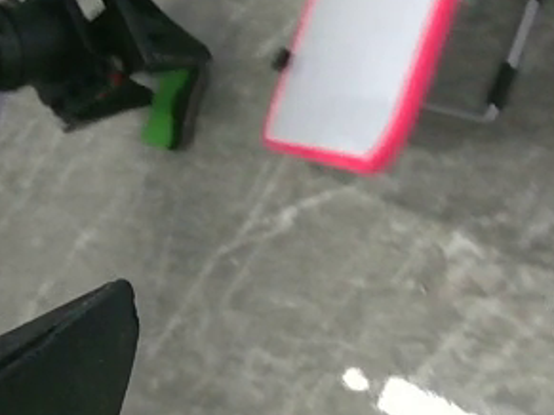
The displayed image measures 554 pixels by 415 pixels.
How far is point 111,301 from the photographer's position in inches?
5.60

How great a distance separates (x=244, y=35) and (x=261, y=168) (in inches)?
4.35

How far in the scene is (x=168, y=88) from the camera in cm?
60.2

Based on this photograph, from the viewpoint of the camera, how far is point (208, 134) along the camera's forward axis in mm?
596

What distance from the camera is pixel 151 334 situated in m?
0.602

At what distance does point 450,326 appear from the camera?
17.38 inches

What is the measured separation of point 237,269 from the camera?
557 millimetres

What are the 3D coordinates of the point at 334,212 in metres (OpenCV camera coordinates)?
(0.040, 0.003, 0.509)

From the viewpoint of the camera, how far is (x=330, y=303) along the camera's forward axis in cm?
49.9

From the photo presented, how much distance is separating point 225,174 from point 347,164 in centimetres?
29.2

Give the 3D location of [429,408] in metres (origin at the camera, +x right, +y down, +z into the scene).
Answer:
(0.092, 0.121, 0.442)

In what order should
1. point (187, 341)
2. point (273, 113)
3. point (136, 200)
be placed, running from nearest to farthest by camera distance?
point (273, 113) < point (187, 341) < point (136, 200)

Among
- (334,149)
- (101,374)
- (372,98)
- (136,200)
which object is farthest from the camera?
(136,200)

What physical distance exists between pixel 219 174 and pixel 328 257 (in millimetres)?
124

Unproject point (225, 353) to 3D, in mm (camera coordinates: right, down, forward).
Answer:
(-36, 106, 551)

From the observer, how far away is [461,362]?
433mm

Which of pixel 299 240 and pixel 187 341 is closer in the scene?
pixel 299 240

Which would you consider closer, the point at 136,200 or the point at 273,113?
the point at 273,113

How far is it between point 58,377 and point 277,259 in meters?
0.416

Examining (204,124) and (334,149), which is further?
(204,124)

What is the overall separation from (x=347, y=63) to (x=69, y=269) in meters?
0.406

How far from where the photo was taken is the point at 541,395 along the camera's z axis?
400mm

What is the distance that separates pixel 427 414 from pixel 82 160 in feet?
1.298
